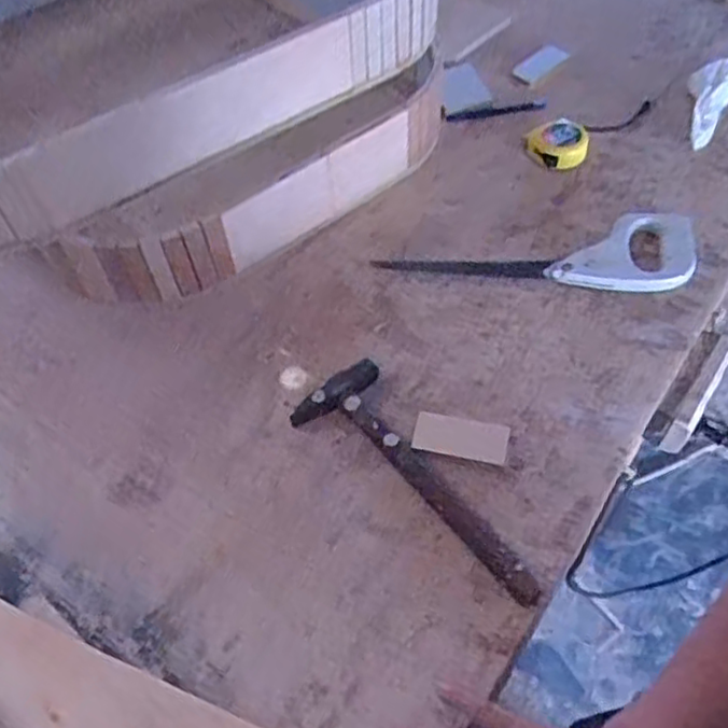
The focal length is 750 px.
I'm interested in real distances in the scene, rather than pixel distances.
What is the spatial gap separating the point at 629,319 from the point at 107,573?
1.860 ft

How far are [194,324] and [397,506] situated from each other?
0.987 ft

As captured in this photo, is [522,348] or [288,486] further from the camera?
[522,348]

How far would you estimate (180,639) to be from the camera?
0.62 meters

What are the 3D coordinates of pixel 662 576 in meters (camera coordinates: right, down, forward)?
(0.563, 0.401, 1.405)

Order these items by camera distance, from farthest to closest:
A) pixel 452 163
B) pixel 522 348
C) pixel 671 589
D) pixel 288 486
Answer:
pixel 671 589 > pixel 452 163 > pixel 522 348 > pixel 288 486

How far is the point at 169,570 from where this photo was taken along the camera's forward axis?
2.146 feet

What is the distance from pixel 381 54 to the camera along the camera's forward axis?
32.68 inches

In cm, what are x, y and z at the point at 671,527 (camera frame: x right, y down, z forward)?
(59.3, 31.5, 143.8)

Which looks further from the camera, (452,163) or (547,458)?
(452,163)

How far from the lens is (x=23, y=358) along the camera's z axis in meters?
0.80

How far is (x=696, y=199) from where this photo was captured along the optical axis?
0.86m

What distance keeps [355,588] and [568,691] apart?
82.0cm

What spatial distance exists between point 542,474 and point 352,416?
0.18 meters

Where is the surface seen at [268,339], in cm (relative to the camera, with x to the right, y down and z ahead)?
(-10.1, -2.6, 79.0)

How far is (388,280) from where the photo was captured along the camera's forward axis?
80.9 centimetres

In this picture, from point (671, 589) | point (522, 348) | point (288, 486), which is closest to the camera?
point (288, 486)

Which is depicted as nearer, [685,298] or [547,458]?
[547,458]

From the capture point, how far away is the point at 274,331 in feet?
2.61

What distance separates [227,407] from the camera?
2.466 ft

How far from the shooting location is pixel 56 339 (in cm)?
80.5

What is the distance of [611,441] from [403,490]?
205mm

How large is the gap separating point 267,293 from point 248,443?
0.19 meters
